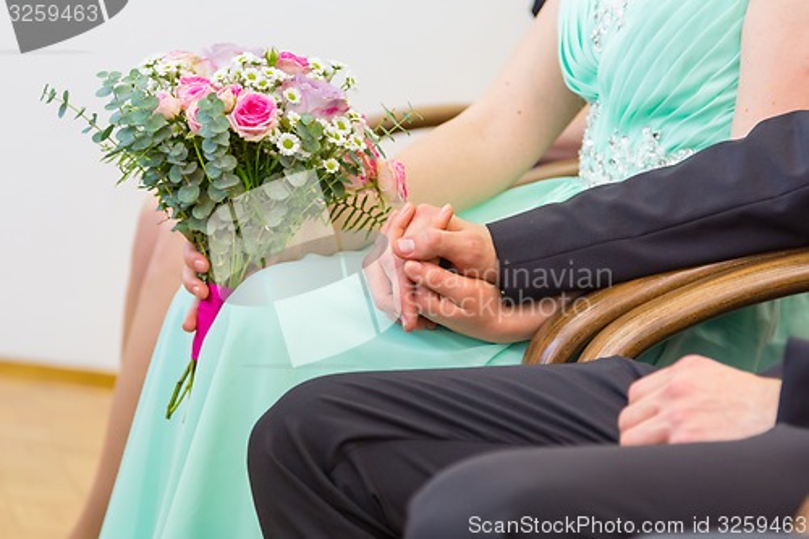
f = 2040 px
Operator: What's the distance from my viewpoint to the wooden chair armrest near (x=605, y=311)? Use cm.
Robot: 161.1cm
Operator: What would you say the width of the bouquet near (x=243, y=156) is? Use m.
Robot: 0.296m
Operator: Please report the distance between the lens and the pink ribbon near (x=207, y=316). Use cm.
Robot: 173.4cm
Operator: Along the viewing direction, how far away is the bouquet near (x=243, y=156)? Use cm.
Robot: 161.1cm
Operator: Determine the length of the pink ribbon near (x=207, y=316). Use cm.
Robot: 6.5cm
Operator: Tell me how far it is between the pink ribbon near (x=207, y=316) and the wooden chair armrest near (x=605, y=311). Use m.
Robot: 0.349m
